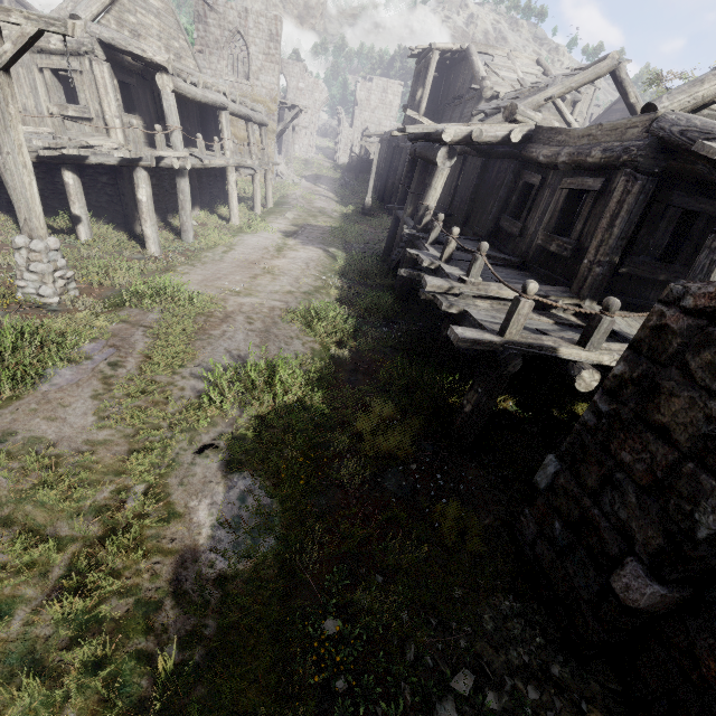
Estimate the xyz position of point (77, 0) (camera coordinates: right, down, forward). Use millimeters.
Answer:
(-9950, -12691, 12711)

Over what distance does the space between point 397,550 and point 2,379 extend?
5796mm

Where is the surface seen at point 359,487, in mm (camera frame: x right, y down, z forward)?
(22, 1659, 4598)

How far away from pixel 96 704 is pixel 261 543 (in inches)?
59.4

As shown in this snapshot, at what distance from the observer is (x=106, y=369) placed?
551cm

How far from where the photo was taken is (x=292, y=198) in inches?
1070

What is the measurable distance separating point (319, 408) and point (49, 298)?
615 cm

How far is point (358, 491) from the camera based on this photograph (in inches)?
179

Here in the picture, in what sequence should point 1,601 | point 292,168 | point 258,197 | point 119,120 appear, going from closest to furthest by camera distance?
point 1,601 → point 119,120 → point 258,197 → point 292,168

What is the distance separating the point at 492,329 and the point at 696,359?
2.69 m

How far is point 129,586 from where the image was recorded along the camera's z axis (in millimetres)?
3023

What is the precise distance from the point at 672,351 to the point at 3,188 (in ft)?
62.6

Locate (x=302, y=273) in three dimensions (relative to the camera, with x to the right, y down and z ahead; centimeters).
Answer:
(-182, -277, 1176)

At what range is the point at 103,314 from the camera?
6.72m

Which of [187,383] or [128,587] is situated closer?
[128,587]

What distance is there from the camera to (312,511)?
13.1ft

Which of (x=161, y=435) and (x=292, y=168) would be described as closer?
(x=161, y=435)

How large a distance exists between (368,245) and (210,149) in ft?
29.9

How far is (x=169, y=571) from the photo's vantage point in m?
3.17

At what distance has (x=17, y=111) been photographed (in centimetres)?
613

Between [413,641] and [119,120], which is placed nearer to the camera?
[413,641]

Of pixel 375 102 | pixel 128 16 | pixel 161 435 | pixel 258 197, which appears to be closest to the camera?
pixel 161 435

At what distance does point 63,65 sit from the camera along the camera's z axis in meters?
11.1
